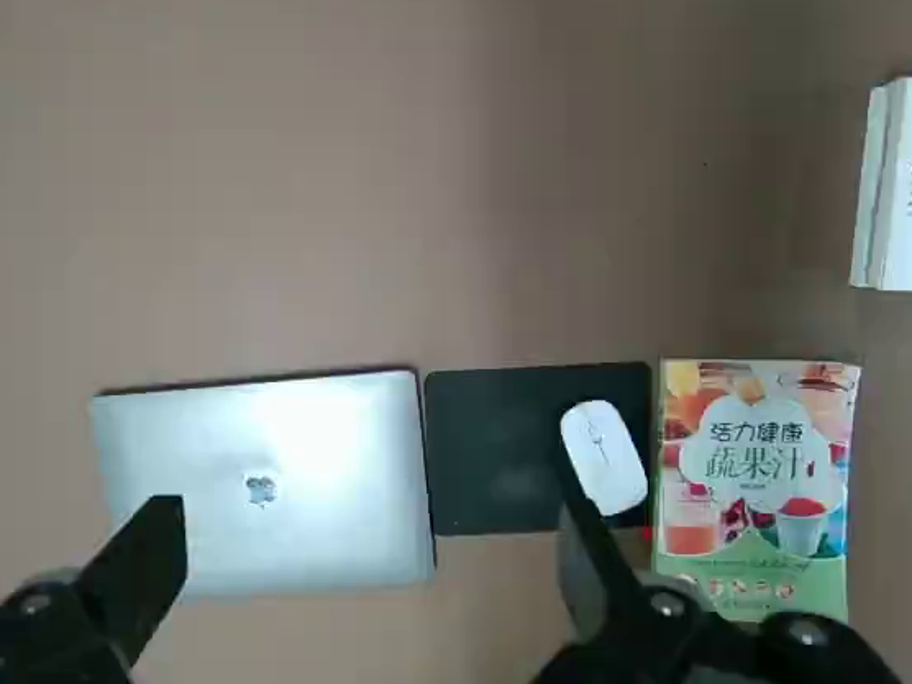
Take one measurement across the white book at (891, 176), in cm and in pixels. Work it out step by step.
Real size ≈ 17.1 cm
Edges: (891, 82), (891, 289)
Apparent size = 289 − 82 = 207 px
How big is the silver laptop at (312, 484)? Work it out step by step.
Real size ≈ 30.2 cm
Edges: (109, 501), (423, 475)
Apparent size = √((423 − 109)² + (501 − 475)²) = 315 px
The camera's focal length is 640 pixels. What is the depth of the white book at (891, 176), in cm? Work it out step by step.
Distance from the camera = focal length × real size / apparent size = 640 × 17.1 / 207 = 52.9 cm
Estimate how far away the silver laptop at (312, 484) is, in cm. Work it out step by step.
Distance from the camera = focal length × real size / apparent size = 640 × 30.2 / 315 = 61.4 cm
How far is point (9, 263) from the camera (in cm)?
57.8
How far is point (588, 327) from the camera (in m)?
0.580
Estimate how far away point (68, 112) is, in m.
0.556
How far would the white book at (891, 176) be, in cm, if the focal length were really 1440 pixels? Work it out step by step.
Distance from the camera = focal length × real size / apparent size = 1440 × 17.1 / 207 = 119.0 cm
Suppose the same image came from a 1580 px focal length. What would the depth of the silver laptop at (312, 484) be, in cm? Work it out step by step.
Distance from the camera = focal length × real size / apparent size = 1580 × 30.2 / 315 = 151.5 cm
